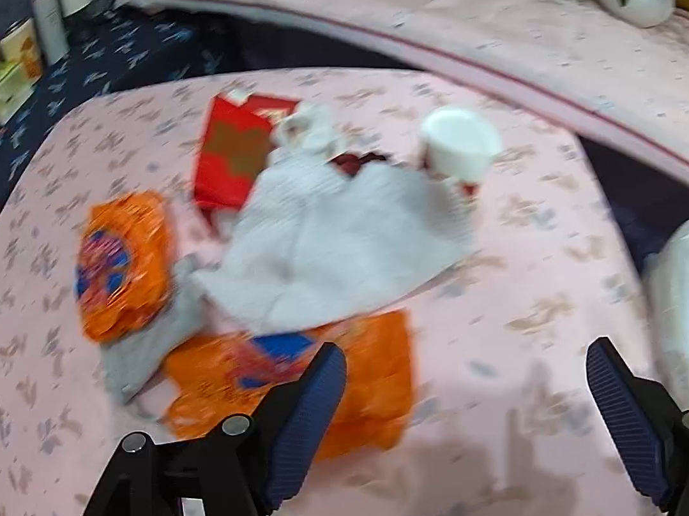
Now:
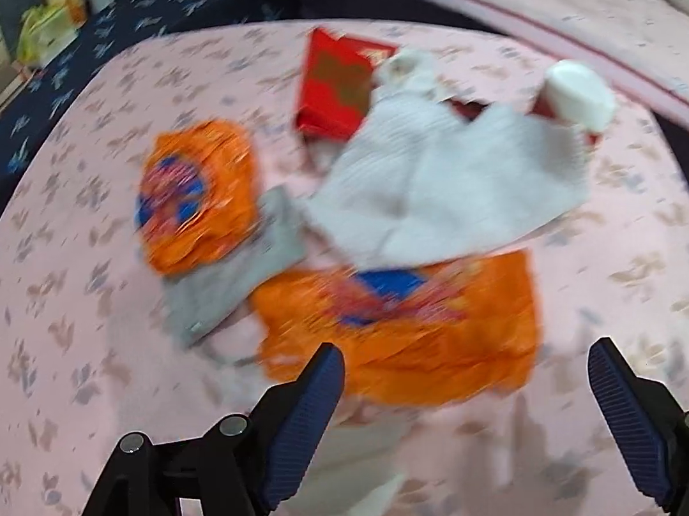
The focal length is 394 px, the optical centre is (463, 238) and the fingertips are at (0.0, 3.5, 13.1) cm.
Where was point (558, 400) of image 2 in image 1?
[447, 453]
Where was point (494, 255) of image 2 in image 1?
[378, 314]
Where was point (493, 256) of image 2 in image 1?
[377, 315]
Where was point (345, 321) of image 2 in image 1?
[242, 383]
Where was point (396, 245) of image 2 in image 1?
[281, 312]
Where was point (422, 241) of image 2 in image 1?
[306, 305]
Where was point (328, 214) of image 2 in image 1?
[223, 285]
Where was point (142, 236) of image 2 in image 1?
[81, 306]
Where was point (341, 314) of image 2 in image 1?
[241, 376]
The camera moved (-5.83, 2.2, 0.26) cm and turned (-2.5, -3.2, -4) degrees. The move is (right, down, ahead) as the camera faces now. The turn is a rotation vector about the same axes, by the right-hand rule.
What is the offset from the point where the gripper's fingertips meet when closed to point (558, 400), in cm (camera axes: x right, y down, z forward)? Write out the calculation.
Same point in image 1: (447, 453)
Lens distortion: too large to triangulate
Depth by eye ≈ 19.7 cm
Right of the camera ≈ 5.2 cm
Down from the camera ≈ 8.8 cm
Offset = (right, down, depth) - fingertips = (5.2, 8.8, 19.7) - (0.0, 3.5, 13.1) = (5.2, 5.3, 6.6) cm
Would the fingertips close on that exact spot? no
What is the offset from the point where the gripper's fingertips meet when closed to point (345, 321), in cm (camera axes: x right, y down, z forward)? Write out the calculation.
Same point in image 1: (242, 383)
Lens distortion: too large to triangulate
Depth by eye ≈ 19.4 cm
Right of the camera ≈ -6.1 cm
Down from the camera ≈ 4.3 cm
Offset = (right, down, depth) - fingertips = (-6.1, 4.3, 19.4) - (0.0, 3.5, 13.1) = (-6.1, 0.8, 6.3) cm
Would the fingertips close on that exact spot? no
